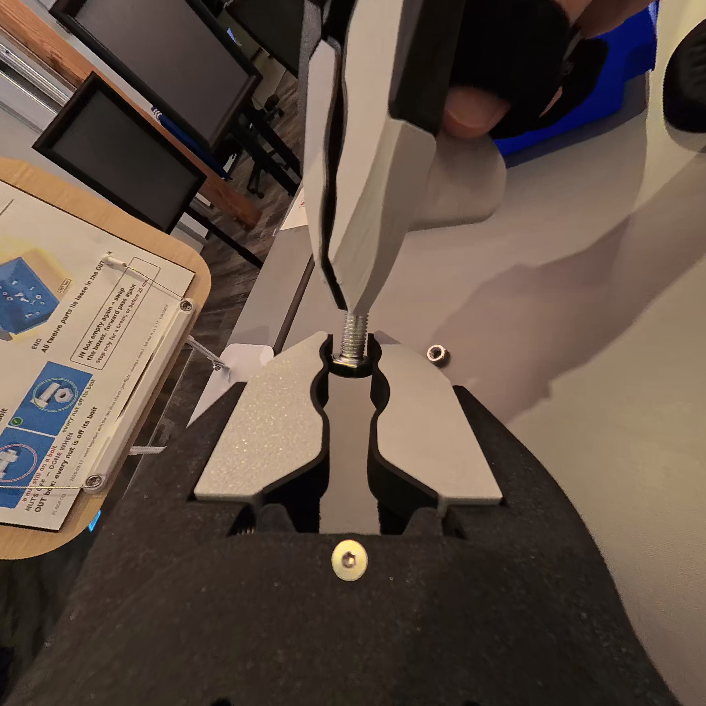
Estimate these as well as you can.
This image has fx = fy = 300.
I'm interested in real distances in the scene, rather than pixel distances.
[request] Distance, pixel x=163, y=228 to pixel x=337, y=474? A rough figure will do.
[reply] It comes to 96 cm.
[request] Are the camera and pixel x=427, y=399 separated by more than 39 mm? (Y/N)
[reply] Y
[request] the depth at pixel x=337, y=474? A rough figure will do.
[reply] Close to 29 cm.
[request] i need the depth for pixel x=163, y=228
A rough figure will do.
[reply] The camera is 89 cm from pixel x=163, y=228.
